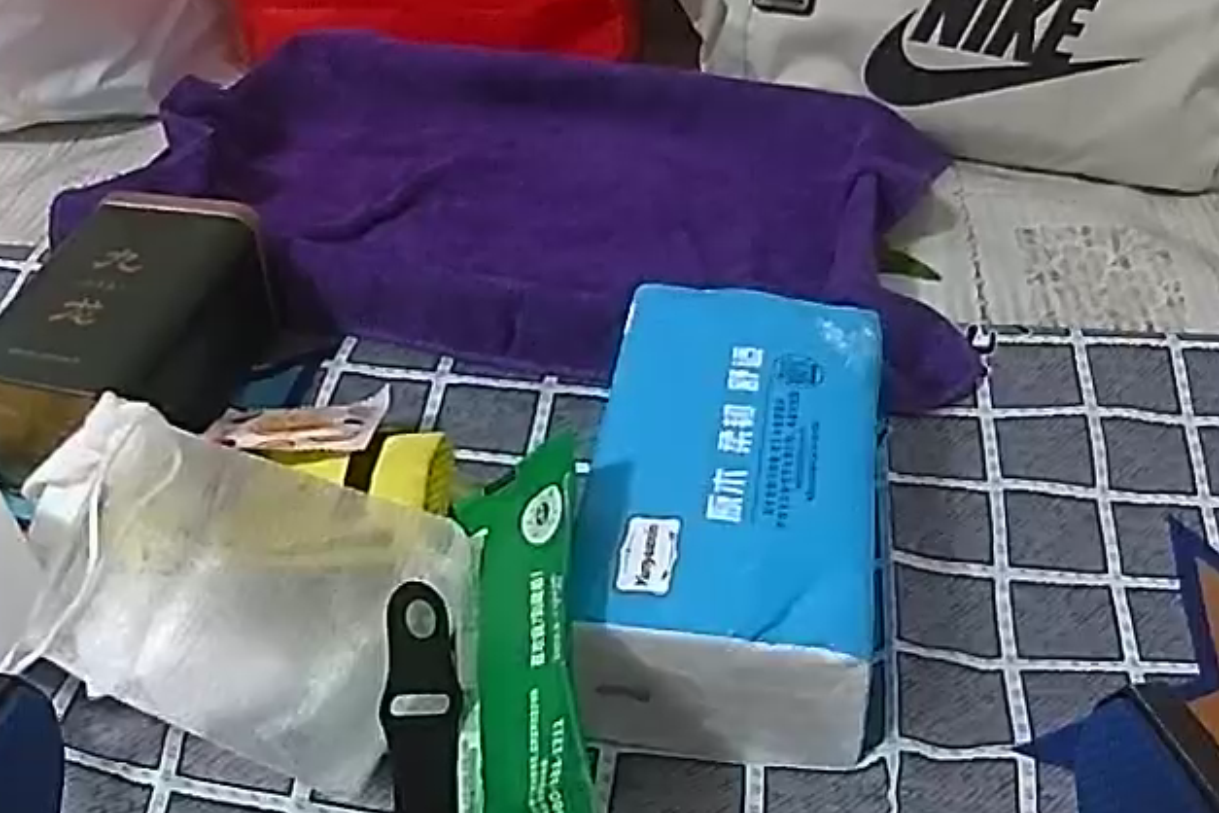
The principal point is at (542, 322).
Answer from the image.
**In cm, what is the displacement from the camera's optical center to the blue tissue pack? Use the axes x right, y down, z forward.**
(4.1, 6.5, 31.5)

